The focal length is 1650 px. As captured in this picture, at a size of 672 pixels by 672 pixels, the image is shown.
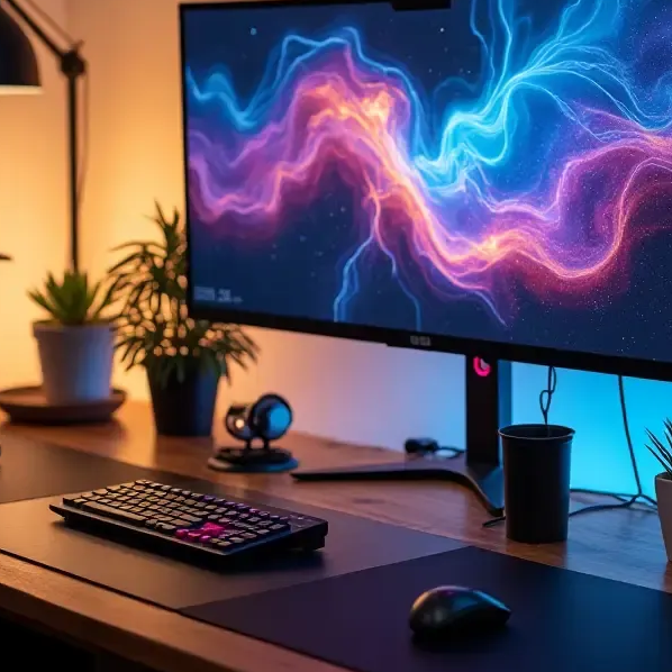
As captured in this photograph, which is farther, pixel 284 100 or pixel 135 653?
pixel 284 100

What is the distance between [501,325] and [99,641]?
65 centimetres

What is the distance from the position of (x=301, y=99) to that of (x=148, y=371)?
19.2 inches

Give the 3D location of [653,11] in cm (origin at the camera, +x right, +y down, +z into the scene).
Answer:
(32, -33, 165)

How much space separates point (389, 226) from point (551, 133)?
28 centimetres

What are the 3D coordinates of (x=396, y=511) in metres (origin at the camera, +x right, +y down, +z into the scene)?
(0.07, 0.20, 1.86)

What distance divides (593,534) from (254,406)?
55cm

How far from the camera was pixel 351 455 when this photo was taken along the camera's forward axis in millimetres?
2181

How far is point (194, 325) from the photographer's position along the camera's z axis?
7.74ft

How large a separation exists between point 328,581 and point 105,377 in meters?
1.00

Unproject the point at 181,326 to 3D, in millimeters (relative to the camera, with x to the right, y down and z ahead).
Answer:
(-220, -14, 2353)

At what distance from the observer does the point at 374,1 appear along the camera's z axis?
1.97 m

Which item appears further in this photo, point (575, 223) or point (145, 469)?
point (145, 469)

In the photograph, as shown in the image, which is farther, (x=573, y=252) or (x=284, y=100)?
(x=284, y=100)

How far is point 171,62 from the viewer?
2.69 m

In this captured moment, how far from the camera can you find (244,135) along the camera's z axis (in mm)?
2160

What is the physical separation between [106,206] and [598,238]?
1328mm

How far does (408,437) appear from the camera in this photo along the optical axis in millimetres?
2375

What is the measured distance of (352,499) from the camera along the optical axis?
76.2 inches

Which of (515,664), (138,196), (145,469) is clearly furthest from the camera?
(138,196)

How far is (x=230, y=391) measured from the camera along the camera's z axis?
2.67 metres

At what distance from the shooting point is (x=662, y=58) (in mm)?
1652

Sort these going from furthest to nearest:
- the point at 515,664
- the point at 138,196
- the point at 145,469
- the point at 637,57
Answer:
the point at 138,196, the point at 145,469, the point at 637,57, the point at 515,664
